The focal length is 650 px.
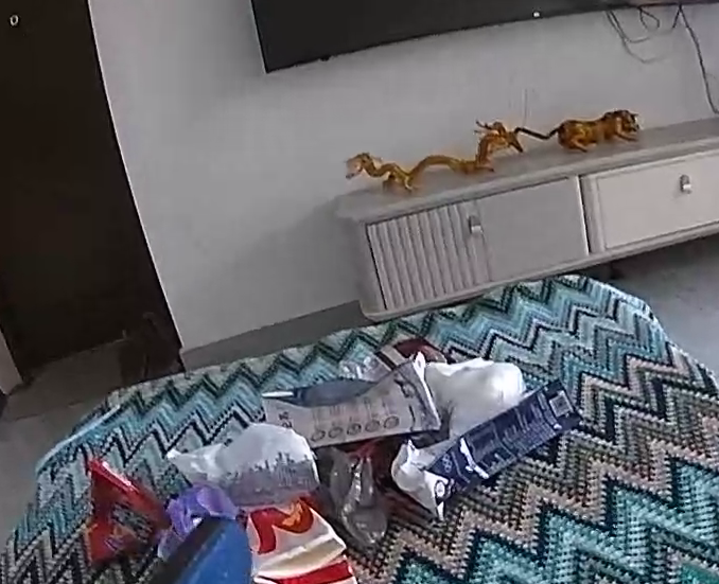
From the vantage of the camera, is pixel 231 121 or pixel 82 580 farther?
pixel 231 121

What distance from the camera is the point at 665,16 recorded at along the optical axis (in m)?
1.81

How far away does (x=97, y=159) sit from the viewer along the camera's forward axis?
2.41 meters

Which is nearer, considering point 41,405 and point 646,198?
point 646,198

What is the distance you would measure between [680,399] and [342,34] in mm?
1551

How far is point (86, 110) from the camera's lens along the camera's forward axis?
2.36m

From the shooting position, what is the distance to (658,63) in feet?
6.08

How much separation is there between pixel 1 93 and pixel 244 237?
1400 mm

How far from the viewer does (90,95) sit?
233.9 cm

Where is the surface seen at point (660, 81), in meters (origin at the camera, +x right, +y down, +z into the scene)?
(0.938, -0.704, 1.869)

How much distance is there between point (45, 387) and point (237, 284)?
1.09m

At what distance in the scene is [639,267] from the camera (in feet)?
6.09

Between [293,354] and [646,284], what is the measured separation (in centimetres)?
137.7

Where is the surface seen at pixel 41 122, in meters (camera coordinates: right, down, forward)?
(-1.316, -0.683, 2.364)

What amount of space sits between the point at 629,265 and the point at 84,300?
2121mm

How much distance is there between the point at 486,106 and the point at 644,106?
534 millimetres

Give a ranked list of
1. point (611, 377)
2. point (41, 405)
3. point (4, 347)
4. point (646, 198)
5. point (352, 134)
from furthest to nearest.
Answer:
point (4, 347)
point (41, 405)
point (352, 134)
point (646, 198)
point (611, 377)

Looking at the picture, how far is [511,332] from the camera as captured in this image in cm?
61.0

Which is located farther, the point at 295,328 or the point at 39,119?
the point at 39,119

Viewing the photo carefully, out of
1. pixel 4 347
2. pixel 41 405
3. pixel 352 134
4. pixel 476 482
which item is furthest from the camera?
pixel 4 347

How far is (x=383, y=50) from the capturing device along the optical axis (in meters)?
1.78

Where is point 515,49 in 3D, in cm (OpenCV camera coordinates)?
(43.6, -72.8, 180.4)

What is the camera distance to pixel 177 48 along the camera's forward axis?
1.76 m
